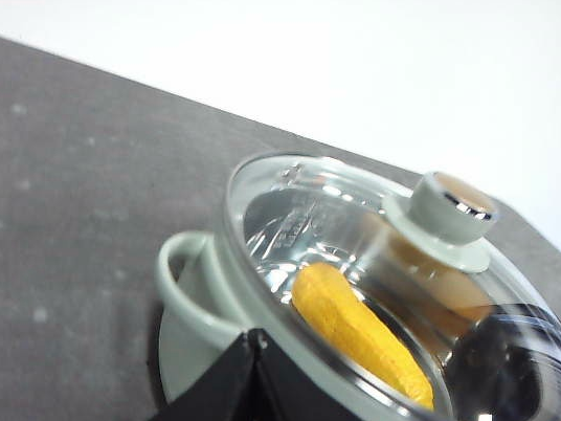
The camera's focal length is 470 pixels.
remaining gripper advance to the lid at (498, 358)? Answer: 178 mm
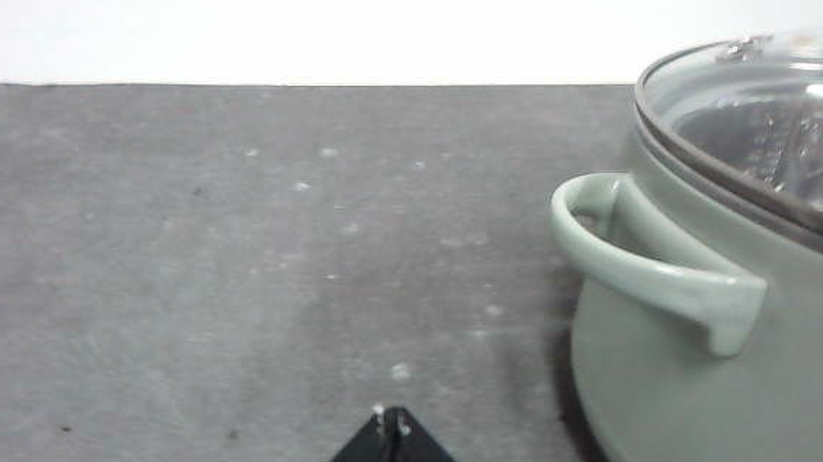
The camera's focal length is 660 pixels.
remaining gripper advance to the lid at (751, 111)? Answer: 201 mm
